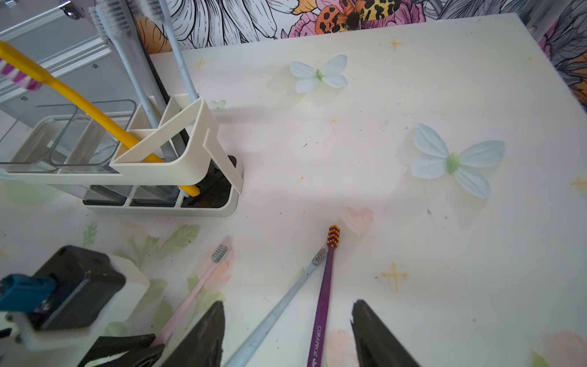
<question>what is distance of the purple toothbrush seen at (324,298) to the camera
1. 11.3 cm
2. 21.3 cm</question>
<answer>2</answer>
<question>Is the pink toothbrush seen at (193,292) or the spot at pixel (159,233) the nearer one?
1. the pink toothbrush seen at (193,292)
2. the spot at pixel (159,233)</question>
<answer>1</answer>
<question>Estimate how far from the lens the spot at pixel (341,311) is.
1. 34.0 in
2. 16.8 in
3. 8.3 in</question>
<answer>3</answer>
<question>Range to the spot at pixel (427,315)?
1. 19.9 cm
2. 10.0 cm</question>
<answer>1</answer>
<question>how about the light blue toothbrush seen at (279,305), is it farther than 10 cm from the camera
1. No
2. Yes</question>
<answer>2</answer>
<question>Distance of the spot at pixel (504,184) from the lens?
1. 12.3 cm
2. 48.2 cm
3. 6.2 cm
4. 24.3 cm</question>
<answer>4</answer>
